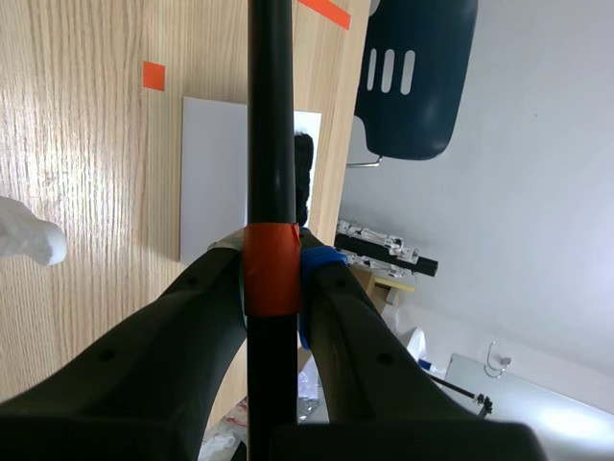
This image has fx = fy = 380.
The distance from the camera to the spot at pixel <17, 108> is 21.8 centimetres.
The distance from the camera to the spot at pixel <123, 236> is 30.3 centimetres.
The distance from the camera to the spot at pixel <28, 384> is 26.7 centimetres.
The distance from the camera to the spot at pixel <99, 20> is 24.4 centimetres.
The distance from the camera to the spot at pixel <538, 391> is 225.3 centimetres.
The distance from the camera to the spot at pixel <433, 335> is 251.9 centimetres.
